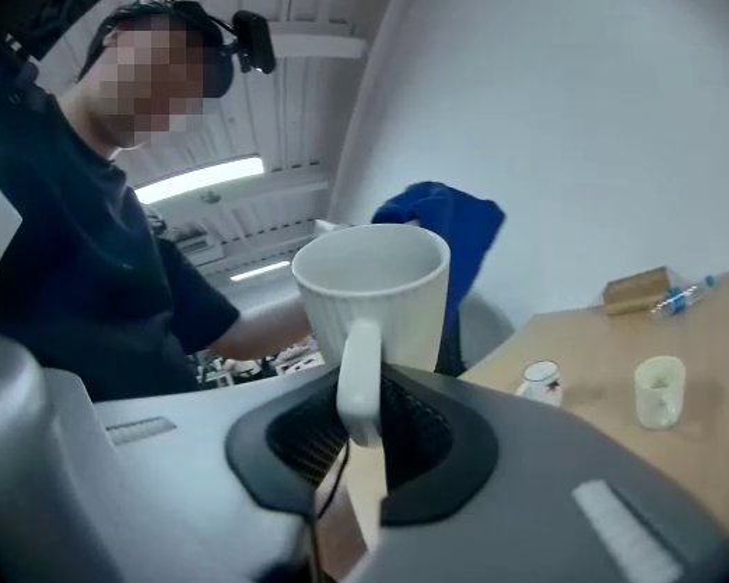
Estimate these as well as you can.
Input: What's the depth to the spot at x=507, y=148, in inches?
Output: 25.4 inches.
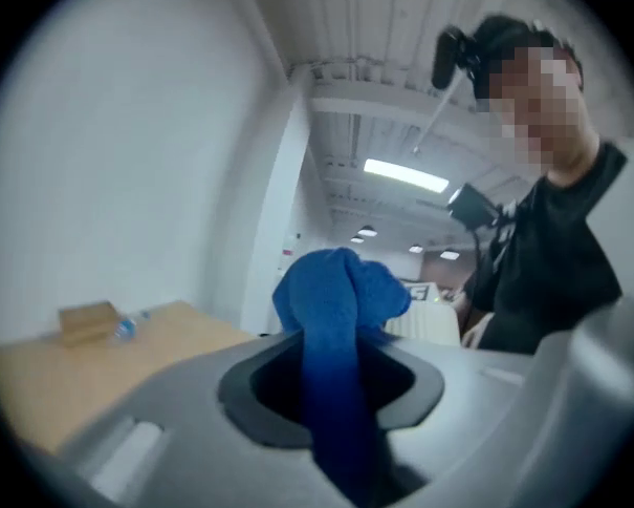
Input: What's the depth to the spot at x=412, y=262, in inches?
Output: 155.3 inches.
